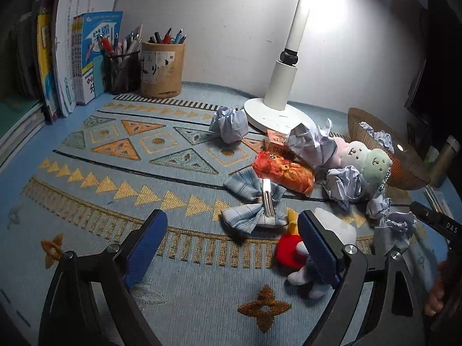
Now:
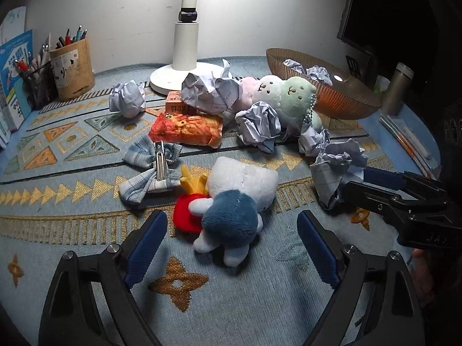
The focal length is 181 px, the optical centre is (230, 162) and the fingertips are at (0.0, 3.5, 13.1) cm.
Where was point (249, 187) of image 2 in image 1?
[343, 238]
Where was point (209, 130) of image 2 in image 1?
[307, 180]
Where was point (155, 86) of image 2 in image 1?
[251, 118]
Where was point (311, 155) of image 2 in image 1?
[374, 218]
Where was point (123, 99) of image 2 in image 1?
[230, 125]
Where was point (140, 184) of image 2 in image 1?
[246, 215]
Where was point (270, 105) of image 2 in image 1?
[358, 171]
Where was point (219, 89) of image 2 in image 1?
[323, 146]
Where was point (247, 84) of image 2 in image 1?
[339, 145]
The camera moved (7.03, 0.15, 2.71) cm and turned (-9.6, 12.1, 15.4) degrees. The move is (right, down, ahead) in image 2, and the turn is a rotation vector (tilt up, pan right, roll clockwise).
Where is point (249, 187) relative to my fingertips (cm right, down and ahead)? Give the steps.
Match in image 1: (343, 238)
Lens distortion: too large to triangulate
Depth by eye ~ 12.8 cm
Right of the camera = (x - centre x) * depth / focal length = (249 - 230) * 12.8 / 181 = 1.3 cm
Down from the camera = (y - centre y) * depth / focal length = (187 - 162) * 12.8 / 181 = 1.8 cm
From the fingertips = (right, down, depth) - fingertips = (1.3, 1.8, 12.8) - (0.0, 3.5, 13.1) = (1.3, -1.7, -0.3) cm
If I closed now, would that point be between the fingertips? maybe
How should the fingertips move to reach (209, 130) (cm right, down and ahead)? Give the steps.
Match in image 1: (307, 180)
Lens distortion: too large to triangulate
Depth by eye ~ 19.5 cm
Right of the camera = (x - centre x) * depth / focal length = (209 - 230) * 19.5 / 181 = -2.3 cm
Down from the camera = (y - centre y) * depth / focal length = (130 - 162) * 19.5 / 181 = -3.4 cm
From the fingertips = (right, down, depth) - fingertips = (-2.3, -3.4, 19.5) - (0.0, 3.5, 13.1) = (-2.3, -6.9, 6.4) cm
If I closed now, would that point be between the fingertips? no
